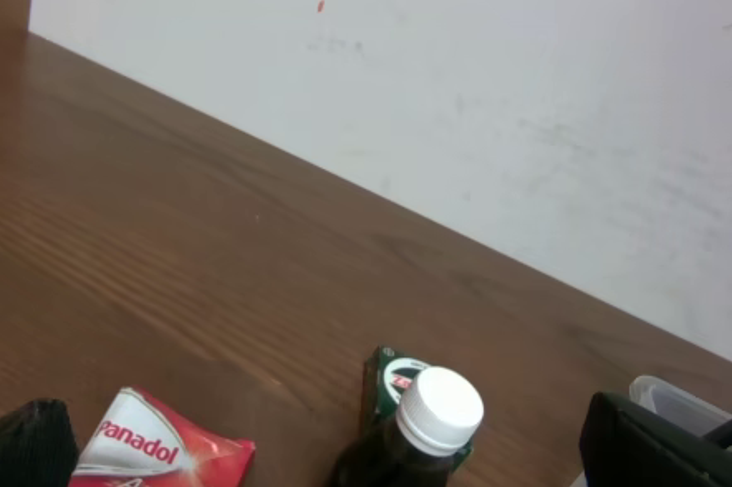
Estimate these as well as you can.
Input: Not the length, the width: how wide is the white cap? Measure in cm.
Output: Roughly 2.8 cm.
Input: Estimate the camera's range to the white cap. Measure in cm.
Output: Depth: 20.4 cm.
